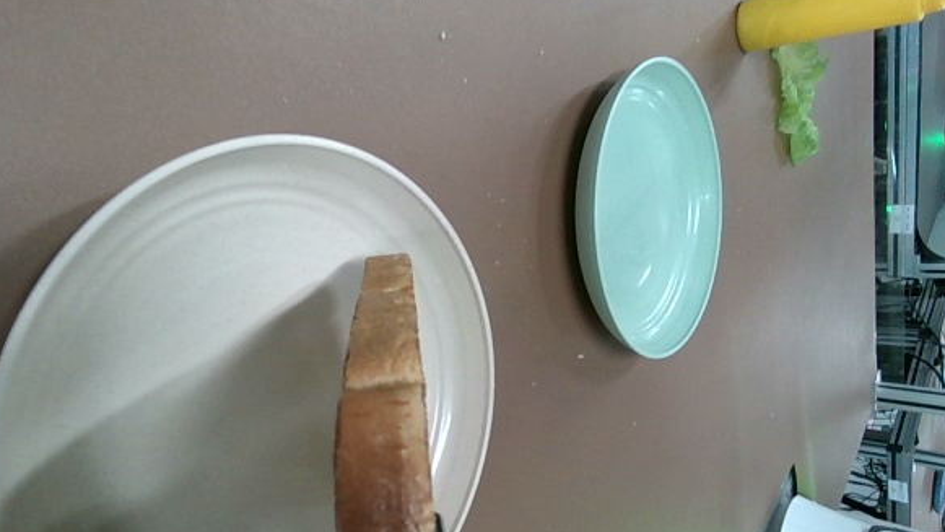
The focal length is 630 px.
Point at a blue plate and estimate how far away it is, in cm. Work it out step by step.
Location: (649, 165)
Edge pixels: (648, 61), (648, 357)
Apparent span = 357 − 61 = 296 px
True span ≈ 19.5 cm
Distance from the camera = focal length × true span ÷ apparent span = 630 × 19.5 ÷ 296 = 41.5 cm
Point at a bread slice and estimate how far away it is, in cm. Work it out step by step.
Location: (383, 464)
Edge pixels: (336, 478), (430, 470)
Apparent span = √((430 − 336)² + (478 − 470)²) = 94 px
True span ≈ 1.8 cm
Distance from the camera = focal length × true span ÷ apparent span = 630 × 1.8 ÷ 94 = 12.1 cm
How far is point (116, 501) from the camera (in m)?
0.18
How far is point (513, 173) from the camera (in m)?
0.34
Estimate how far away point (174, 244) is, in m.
0.20
